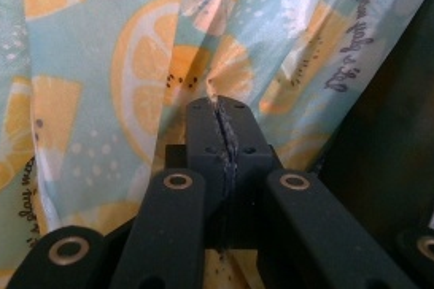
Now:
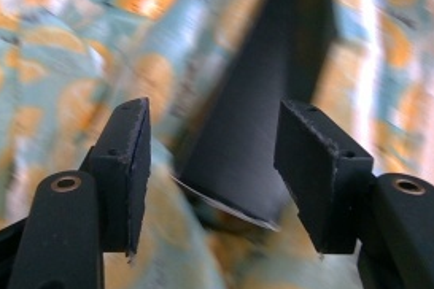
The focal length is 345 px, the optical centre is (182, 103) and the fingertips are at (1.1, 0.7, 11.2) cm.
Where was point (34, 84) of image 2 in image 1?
[56, 24]
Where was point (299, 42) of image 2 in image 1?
out of view
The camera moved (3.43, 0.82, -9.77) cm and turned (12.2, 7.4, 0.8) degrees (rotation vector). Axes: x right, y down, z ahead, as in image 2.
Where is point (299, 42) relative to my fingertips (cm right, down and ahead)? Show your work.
Match in image 1: out of view, so can't triangulate
Depth ≈ 20.7 cm
Right of the camera = (x − centre x) × depth ÷ focal length = (299 − 182) × 20.7 ÷ 345 = 7.0 cm
Down from the camera = (y − centre y) × depth ÷ focal length = (42 − 103) × 20.7 ÷ 345 = -3.7 cm
Offset = (right, down, depth) − fingertips = (7.0, -3.7, 20.7) − (1.1, 0.7, 11.2) = (5.9, -4.4, 9.5) cm
Between the fingers? no
